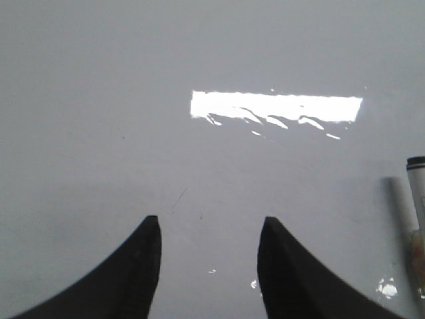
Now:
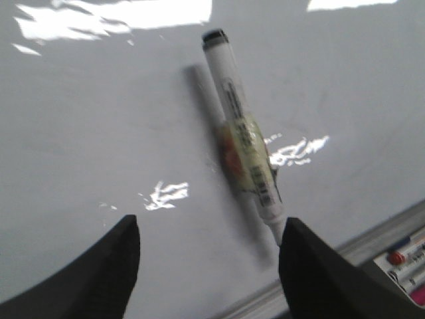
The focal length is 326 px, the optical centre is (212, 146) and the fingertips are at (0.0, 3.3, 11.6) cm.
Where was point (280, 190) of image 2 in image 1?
out of view
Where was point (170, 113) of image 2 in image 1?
[368, 211]
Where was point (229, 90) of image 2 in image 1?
out of view
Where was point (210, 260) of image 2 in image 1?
out of view
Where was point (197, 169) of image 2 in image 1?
[384, 265]
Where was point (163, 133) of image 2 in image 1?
[361, 226]
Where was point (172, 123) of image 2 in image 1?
[369, 220]
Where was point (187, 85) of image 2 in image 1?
[384, 192]
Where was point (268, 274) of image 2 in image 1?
out of view
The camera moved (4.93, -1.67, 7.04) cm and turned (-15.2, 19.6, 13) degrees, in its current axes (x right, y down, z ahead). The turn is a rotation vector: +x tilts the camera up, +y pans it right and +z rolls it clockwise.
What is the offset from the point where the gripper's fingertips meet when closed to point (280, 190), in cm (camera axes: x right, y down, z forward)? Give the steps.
Same point in image 1: out of view, so can't triangulate
Estimated depth ≈ 21.4 cm
Right of the camera = (x - centre x) × depth / focal length = (280 - 212) × 21.4 / 326 = 4.5 cm
Down from the camera = (y - centre y) × depth / focal length = (190 - 146) × 21.4 / 326 = 2.9 cm
Offset = (right, down, depth) - fingertips = (4.5, 2.9, 21.4) - (0.0, 3.3, 11.6) = (4.5, -0.4, 9.8) cm
Is that point where the fingertips would close? no
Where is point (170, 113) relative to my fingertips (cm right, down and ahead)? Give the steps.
Same point in image 1: (368, 211)
Lens distortion: small
Without the rotation = (368, 211) rotated by (15.2, -19.6, -13) degrees = (246, 100)
Disparity in x = 246 - 170 = 76 px
Pixels from centre = 246 - 212 = 34 px
Depth = (focal length × move right - pixels from centre × move ahead) / disparity = (326 × 4.93 - 34 × 7.04) / 76 = (1607.18 - 239.36) / 76 = 1367.82 / 76 = 18.0 cm
Right of the camera = (x - centre x) × depth / focal length = (170 - 212) × 18.0 / 326 = -2.3 cm
Down from the camera = (y - centre y) × depth / focal length = (113 - 146) × 18.0 / 326 = -1.8 cm
Offset = (right, down, depth) - fingertips = (-2.3, -1.8, 18.0) - (0.0, 3.3, 11.6) = (-2.3, -5.1, 6.4) cm
Is that point where the fingertips would close? no
